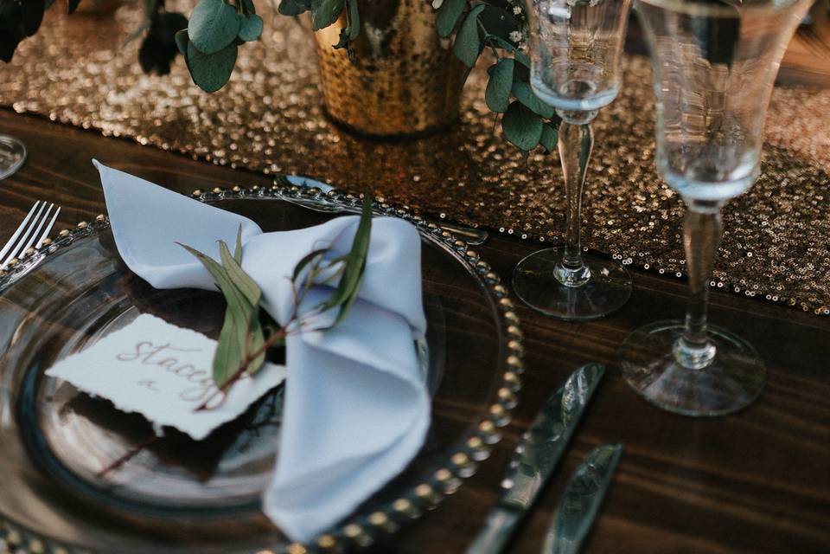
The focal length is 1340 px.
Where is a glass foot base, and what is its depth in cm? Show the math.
Position in the image: (689, 383)
Edges: (618, 356), (763, 383)
Apparent span = √((763 − 618)² + (383 − 356)²) = 147 px
Physical span ≈ 7.6 cm
Distance from the camera = focal length × physical span / apparent span = 1340 × 7.6 / 147 = 69.3 cm
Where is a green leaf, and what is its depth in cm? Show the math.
Position in the image: (235, 318)
Edges: (223, 241), (242, 370)
Apparent span = √((242 − 223)² + (370 − 241)²) = 130 px
Physical span ≈ 6.5 cm
Distance from the camera = focal length × physical span / apparent span = 1340 × 6.5 / 130 = 67.0 cm
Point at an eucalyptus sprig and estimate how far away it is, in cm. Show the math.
Position in the image: (248, 299)
Edges: (196, 409), (371, 232)
Apparent span = √((371 − 196)² + (409 − 232)²) = 249 px
Physical span ≈ 12.4 cm
Distance from the camera = focal length × physical span / apparent span = 1340 × 12.4 / 249 = 66.7 cm
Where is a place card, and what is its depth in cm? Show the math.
Position in the image: (163, 376)
Edges: (58, 362), (277, 384)
Apparent span = √((277 − 58)² + (384 − 362)²) = 220 px
Physical span ≈ 10.8 cm
Distance from the camera = focal length × physical span / apparent span = 1340 × 10.8 / 220 = 65.8 cm
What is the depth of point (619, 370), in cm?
69.5
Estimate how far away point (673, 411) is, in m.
0.67
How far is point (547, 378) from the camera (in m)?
0.69
